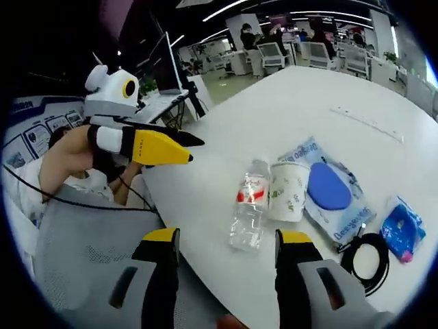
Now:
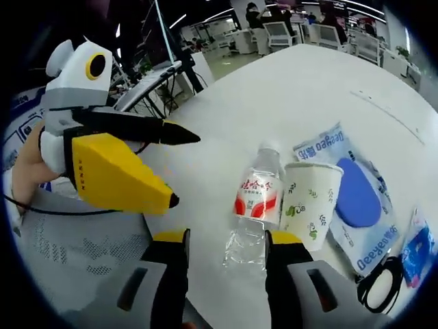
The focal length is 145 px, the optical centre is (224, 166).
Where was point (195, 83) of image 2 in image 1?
[197, 108]
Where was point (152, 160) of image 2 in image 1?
[164, 173]
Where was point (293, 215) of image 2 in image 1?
[276, 196]
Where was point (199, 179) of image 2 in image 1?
[208, 186]
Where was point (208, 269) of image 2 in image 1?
[218, 250]
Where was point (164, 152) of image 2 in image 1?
[176, 166]
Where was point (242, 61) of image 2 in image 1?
[237, 82]
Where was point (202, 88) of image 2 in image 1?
[204, 113]
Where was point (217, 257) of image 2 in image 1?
[225, 240]
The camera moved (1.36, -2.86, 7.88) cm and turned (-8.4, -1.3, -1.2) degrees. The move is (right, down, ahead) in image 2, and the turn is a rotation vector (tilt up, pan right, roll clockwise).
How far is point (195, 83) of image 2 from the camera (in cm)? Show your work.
Match in image 1: (197, 108)
Lens distortion: too large to triangulate
Depth by eye ≈ 52.8 cm
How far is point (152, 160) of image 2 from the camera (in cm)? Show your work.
Match in image 1: (164, 173)
Lens distortion: too large to triangulate
Depth by eye ≈ 34.5 cm
